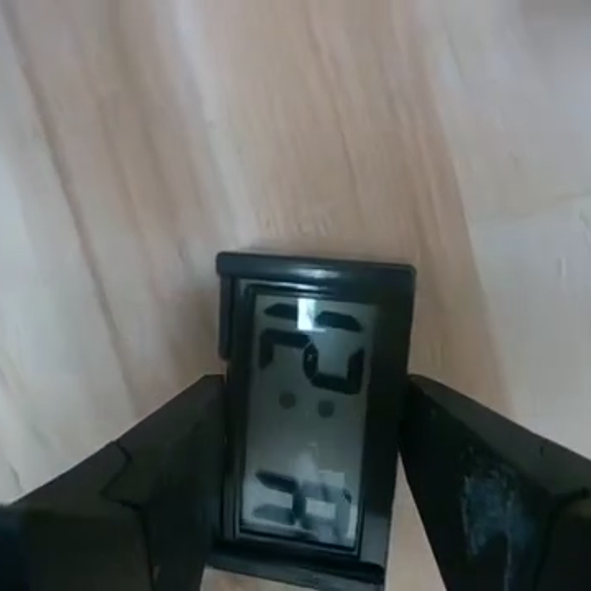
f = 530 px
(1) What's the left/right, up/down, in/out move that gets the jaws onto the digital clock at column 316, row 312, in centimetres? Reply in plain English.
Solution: For the tool tip to get to the digital clock at column 316, row 312, move it 0.2 centimetres left, 2.1 centimetres up and 0.8 centimetres back.
